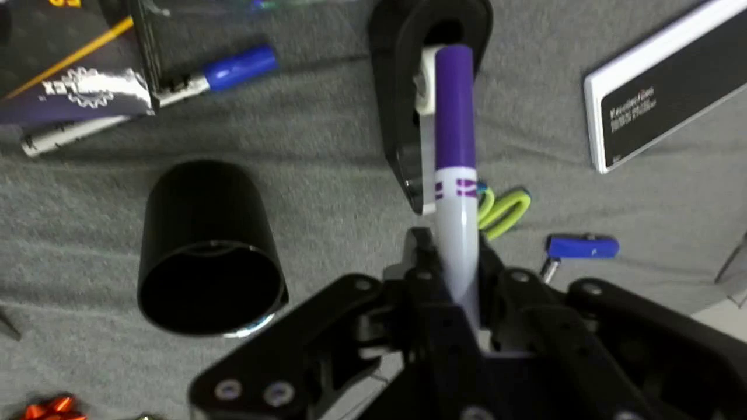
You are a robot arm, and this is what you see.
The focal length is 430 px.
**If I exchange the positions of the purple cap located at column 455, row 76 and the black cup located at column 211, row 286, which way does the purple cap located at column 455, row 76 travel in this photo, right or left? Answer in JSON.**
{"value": "left"}

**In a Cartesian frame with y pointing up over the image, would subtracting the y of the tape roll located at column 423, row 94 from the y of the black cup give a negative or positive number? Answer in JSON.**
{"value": "negative"}

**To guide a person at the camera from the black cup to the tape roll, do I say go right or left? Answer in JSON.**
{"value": "right"}

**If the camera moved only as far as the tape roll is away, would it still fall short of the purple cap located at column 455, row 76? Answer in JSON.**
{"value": "no"}

